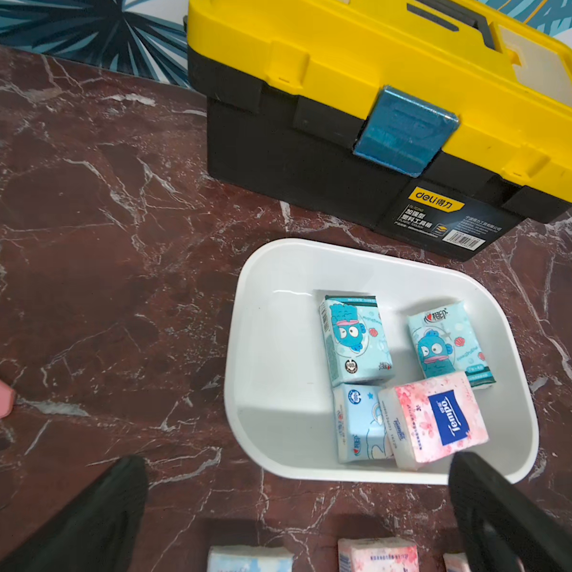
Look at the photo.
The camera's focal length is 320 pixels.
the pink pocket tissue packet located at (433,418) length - 7.7 cm
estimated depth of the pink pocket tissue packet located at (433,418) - 23.6 cm
